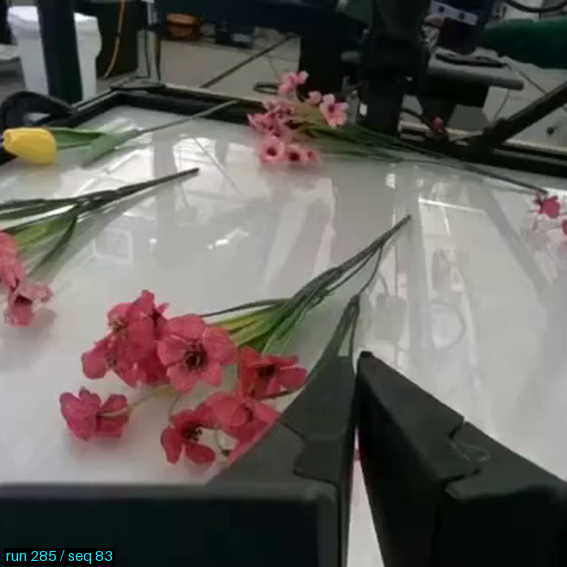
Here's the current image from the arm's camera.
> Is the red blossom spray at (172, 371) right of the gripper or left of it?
Confirmed: left.
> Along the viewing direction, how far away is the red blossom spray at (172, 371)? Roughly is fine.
That's 0.24 metres.
